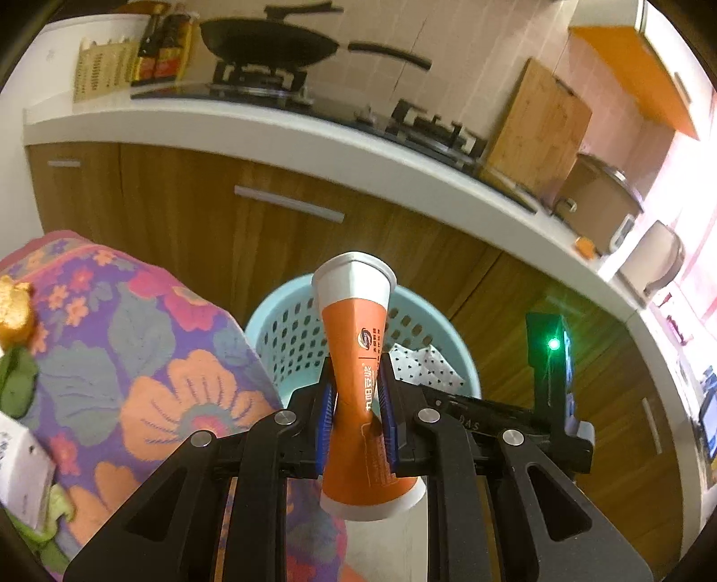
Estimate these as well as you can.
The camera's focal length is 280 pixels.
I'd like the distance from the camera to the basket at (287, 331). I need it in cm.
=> Around 34.8 centimetres.
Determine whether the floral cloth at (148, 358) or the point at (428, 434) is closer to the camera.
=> The point at (428, 434).
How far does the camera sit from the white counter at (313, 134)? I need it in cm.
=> Around 25.4 centimetres.
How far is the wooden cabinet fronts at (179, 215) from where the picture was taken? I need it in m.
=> Around 0.336 metres.
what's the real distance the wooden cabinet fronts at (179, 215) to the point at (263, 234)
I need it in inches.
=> Around 5.6 inches.
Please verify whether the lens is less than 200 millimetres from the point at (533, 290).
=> Nope.
